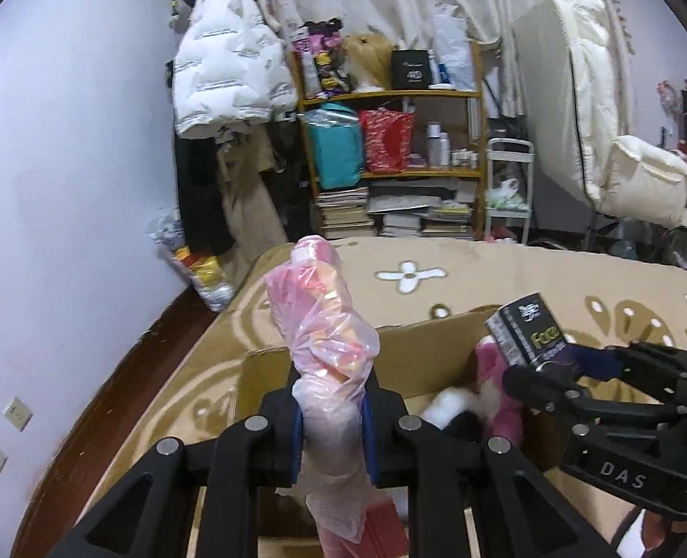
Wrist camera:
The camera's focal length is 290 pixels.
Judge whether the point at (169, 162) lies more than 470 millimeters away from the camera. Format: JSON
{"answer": true}
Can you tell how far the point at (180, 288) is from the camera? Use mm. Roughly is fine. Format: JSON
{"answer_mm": 1168}
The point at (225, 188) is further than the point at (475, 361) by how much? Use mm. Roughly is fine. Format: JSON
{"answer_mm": 719}
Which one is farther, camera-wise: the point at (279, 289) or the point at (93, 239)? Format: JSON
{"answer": "point at (93, 239)"}
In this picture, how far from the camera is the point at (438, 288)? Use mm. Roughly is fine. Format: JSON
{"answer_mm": 430}
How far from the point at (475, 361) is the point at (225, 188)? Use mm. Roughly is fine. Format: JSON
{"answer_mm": 1004}
